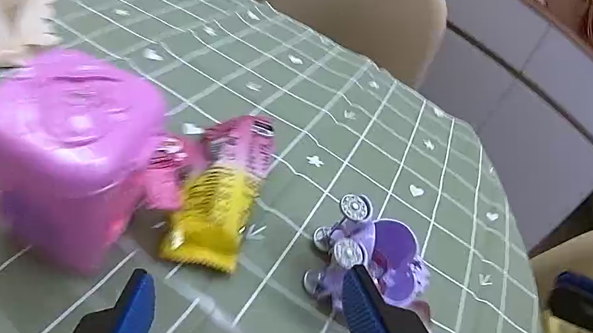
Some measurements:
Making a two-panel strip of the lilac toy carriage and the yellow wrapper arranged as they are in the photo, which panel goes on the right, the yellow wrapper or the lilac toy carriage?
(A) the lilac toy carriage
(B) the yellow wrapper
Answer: A
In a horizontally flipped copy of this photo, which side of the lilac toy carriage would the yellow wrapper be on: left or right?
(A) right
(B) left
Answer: A
